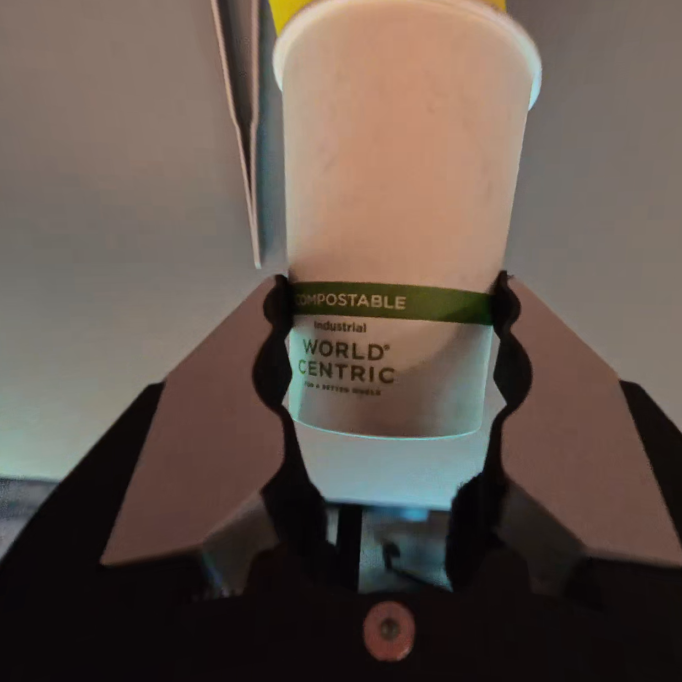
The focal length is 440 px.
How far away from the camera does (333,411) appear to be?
12.1 cm

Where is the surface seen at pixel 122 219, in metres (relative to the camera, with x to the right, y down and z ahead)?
(-0.108, -0.063, 0.243)

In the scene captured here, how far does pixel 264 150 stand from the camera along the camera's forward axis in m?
0.211

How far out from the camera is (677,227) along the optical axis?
0.208 metres

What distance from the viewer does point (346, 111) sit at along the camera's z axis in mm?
109

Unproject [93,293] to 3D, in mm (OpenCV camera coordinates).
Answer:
(-137, -28, 275)

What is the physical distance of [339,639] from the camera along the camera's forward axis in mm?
51

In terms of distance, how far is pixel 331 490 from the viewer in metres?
0.381

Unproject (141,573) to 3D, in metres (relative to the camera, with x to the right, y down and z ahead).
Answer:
(-0.025, 0.031, 0.064)

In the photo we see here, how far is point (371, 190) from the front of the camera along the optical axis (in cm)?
11.0

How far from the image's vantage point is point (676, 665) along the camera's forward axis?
4.4 cm

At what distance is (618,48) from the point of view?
0.542ft
